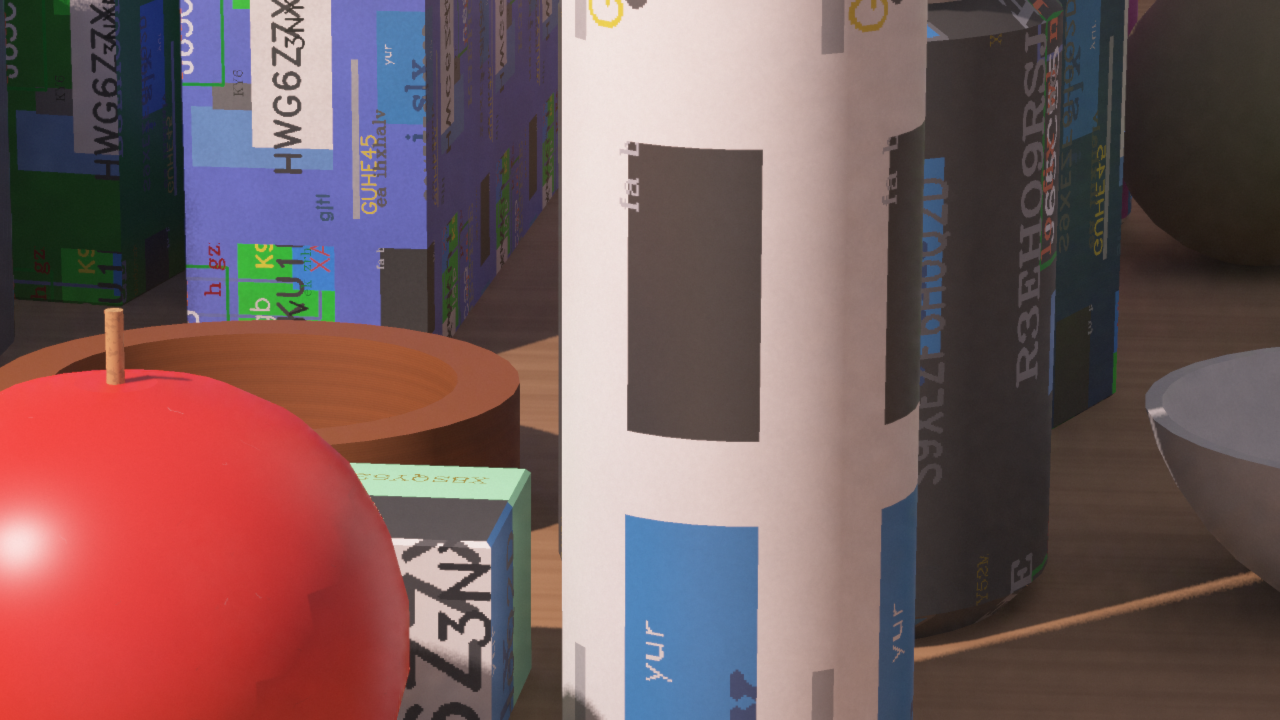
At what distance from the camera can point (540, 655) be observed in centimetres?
68.8

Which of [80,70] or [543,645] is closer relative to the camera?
[543,645]

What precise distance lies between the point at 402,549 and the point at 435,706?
25 millimetres

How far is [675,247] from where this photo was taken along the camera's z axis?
1.923 ft

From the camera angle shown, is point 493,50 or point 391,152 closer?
point 391,152

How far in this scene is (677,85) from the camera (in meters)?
0.581

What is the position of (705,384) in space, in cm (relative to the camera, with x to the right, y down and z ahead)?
(0.9, 0.3, 58.9)

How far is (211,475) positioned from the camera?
0.548 meters

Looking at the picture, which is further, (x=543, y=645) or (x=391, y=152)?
(x=391, y=152)

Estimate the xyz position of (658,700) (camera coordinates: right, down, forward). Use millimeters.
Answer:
(3, 50, 603)

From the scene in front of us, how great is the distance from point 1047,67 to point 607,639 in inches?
5.58

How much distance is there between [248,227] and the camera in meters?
0.872

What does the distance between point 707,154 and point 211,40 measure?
0.301 metres

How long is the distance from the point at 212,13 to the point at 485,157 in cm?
10.1

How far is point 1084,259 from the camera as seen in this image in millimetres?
836

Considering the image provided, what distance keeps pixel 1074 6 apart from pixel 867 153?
238 mm

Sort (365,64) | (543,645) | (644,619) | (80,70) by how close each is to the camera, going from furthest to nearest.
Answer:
1. (80,70)
2. (365,64)
3. (543,645)
4. (644,619)

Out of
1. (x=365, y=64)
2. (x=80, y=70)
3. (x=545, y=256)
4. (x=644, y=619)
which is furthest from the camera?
(x=545, y=256)

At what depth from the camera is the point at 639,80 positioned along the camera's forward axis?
583 mm

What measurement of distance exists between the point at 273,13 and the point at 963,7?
0.746 feet

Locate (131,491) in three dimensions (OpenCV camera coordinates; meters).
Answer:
(-0.067, 0.017, 0.543)

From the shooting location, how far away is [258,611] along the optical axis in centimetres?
54.3

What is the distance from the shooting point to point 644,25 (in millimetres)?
581
